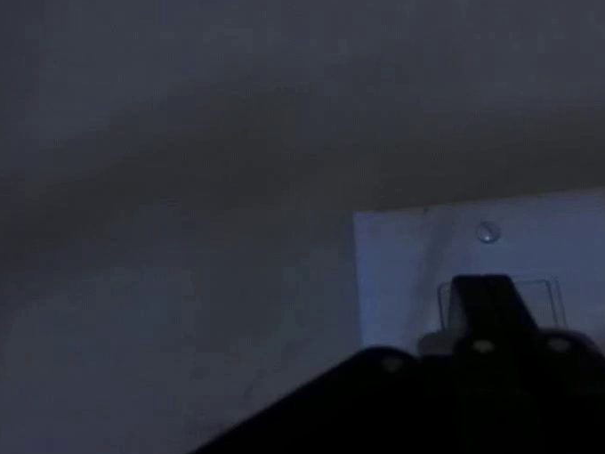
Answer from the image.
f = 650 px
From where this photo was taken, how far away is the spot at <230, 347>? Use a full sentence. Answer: Looking through the camera, the spot at <230, 347> is about 7.6 inches away.
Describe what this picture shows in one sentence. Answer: In a dimly lit scene, a dark gripper reaches in front of a pale switch plate fixed to a wall.
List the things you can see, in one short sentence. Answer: I can see a wall, a switch plate with a screw, and a dark gripper.
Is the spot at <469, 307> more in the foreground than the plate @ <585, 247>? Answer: Yes
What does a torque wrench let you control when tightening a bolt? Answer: How much turning force is applied
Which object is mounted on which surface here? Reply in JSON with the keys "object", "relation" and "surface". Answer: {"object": "switch plate", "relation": "on", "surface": "wall"}
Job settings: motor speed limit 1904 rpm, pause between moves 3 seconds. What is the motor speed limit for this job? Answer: 1904 rpm
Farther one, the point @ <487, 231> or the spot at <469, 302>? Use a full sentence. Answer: Between the point @ <487, 231> and the spot at <469, 302>, the one lying at greater depth is the point @ <487, 231>.
